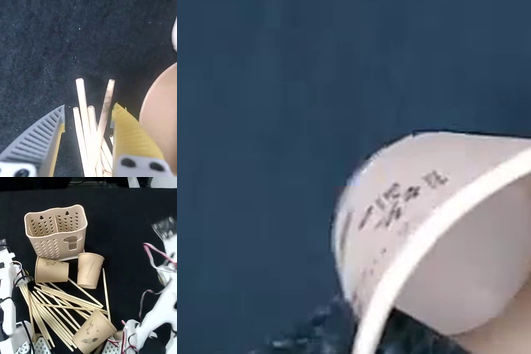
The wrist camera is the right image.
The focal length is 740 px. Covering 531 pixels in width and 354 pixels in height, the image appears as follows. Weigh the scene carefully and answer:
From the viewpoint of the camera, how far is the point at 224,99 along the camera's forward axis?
265 millimetres

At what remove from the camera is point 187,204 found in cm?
26.7

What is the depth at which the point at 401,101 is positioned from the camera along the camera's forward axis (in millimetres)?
278

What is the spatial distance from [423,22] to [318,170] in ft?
0.218

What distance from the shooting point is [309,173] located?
0.895 ft

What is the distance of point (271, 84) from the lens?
268 millimetres

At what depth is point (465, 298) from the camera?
0.226 m

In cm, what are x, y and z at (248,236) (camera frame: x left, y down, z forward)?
(3.8, 2.2, 27.1)

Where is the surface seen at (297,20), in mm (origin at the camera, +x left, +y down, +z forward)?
(19, -54, 267)

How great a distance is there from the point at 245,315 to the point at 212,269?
2.1 cm

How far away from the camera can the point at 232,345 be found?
0.898 feet

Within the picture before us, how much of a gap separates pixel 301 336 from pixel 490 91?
0.590 ft

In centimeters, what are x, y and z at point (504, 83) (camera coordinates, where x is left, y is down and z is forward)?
(-5.7, -3.6, 28.4)

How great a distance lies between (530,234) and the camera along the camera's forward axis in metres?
0.223

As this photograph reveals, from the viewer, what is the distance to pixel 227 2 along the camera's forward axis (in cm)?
26.2

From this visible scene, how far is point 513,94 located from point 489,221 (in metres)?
0.080
